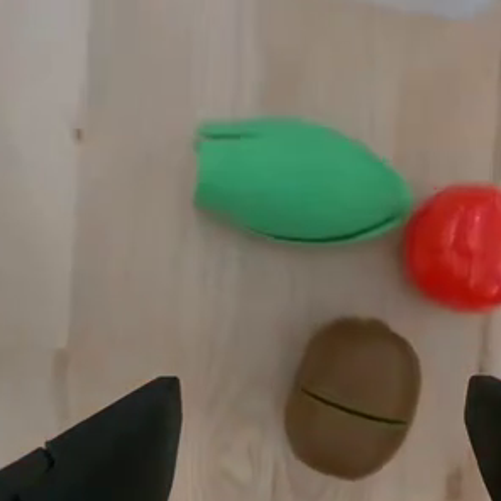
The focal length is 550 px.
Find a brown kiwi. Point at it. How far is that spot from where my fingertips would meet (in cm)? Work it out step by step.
Where the fingertips would meet: pixel (329, 405), depth ~ 11.0 cm
Brown kiwi: pixel (354, 395), depth ~ 21.1 cm
Ahead = object depth - fingertip depth = 21.1 - 11.0 = 10.1 cm
Right of the fingertips ~ 1.9 cm
Down from the fingertips ~ 1.4 cm
Total distance = sqrt(ahead**2 + right**2 + down**2) = sqrt(10.1**2 + 1.9**2 + 1.4**2) = 10.4 cm
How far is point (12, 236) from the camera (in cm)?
23.3
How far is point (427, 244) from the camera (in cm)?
22.3
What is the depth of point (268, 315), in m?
0.248
